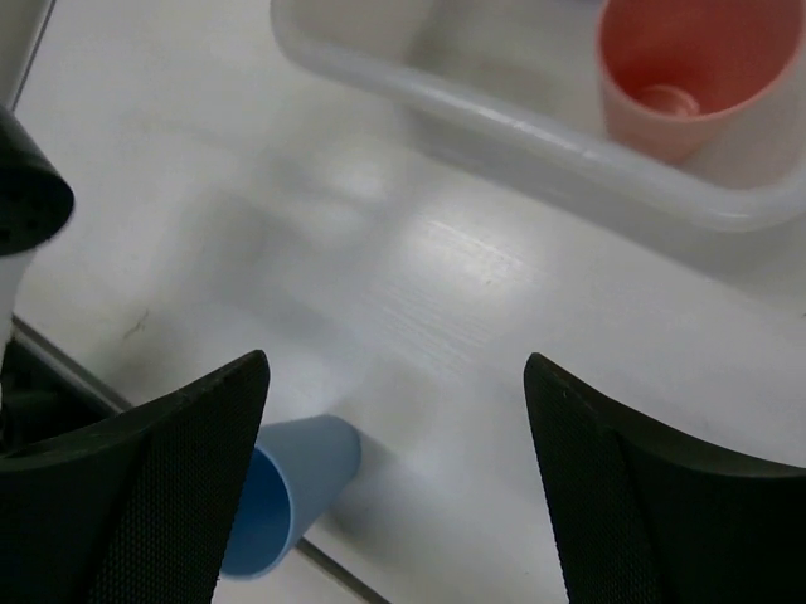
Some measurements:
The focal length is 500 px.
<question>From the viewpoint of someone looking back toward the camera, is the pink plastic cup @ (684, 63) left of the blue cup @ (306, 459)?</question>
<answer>Yes</answer>
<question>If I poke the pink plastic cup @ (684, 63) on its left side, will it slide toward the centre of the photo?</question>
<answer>No</answer>
